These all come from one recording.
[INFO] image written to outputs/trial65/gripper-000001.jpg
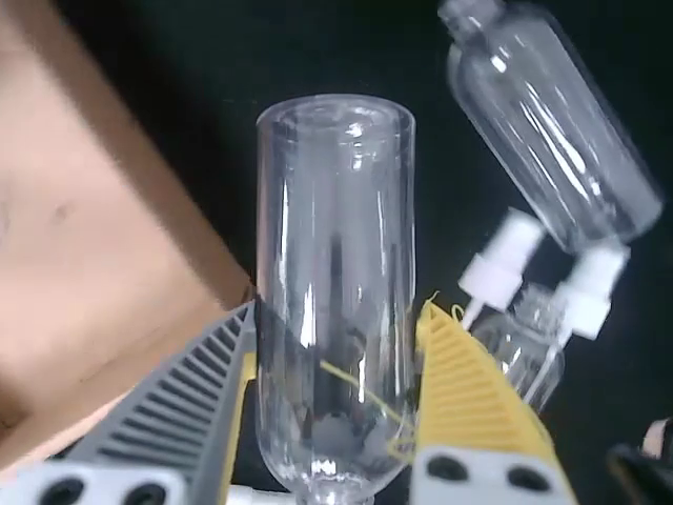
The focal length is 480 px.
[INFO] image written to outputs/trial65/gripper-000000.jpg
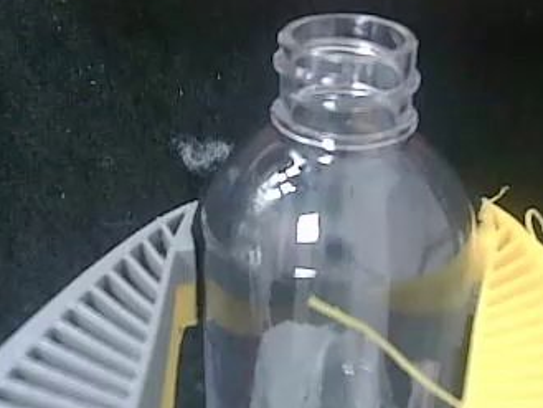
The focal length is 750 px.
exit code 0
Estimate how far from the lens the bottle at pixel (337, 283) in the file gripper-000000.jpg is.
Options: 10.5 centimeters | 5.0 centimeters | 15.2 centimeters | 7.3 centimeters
10.5 centimeters
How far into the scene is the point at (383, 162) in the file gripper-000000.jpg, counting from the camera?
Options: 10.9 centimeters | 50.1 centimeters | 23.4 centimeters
10.9 centimeters
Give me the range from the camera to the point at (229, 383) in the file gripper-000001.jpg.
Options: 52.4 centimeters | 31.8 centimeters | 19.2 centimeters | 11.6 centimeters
11.6 centimeters
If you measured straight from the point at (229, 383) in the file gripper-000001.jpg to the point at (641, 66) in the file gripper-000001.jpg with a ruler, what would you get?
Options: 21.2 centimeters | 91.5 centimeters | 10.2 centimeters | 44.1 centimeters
21.2 centimeters
